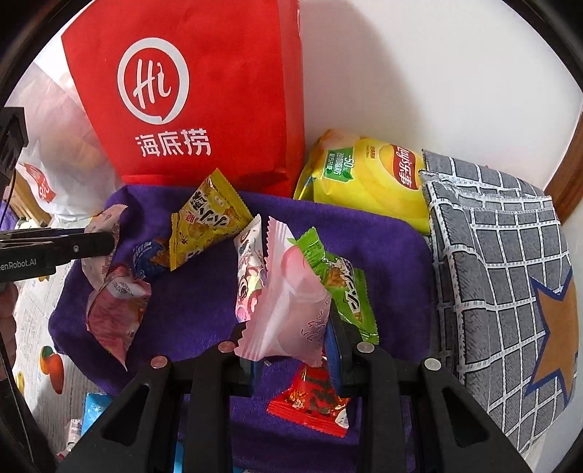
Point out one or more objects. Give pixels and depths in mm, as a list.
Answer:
- red bag [204, 91]: 122 mm
- dark pink packet [113, 313]: 129 mm
- red packet [313, 400]: 116 mm
- yellow chip bag [368, 178]: 199 mm
- yellow packet [208, 222]: 175 mm
- green packet [346, 291]: 147 mm

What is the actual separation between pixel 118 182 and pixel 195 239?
195mm

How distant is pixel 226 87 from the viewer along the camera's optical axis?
119 millimetres

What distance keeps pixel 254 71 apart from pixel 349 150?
0.133 meters

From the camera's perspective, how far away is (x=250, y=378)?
0.220 feet

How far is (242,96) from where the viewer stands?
12.4 centimetres

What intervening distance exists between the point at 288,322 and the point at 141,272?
0.171m

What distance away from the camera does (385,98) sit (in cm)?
20.6

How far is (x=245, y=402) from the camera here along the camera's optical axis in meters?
0.132

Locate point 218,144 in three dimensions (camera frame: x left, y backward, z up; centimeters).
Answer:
(6.3, -16.2, 8.4)

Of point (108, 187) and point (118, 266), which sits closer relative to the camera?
point (118, 266)

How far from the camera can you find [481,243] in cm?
16.8

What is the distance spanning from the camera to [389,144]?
22.4cm

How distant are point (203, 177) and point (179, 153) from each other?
35 mm

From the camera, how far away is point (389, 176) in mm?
202

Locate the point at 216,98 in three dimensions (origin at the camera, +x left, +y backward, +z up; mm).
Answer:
(57, -126, 106)

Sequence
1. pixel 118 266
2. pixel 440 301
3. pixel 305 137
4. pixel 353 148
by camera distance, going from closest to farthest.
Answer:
pixel 118 266, pixel 440 301, pixel 353 148, pixel 305 137

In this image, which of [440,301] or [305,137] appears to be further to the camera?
[305,137]
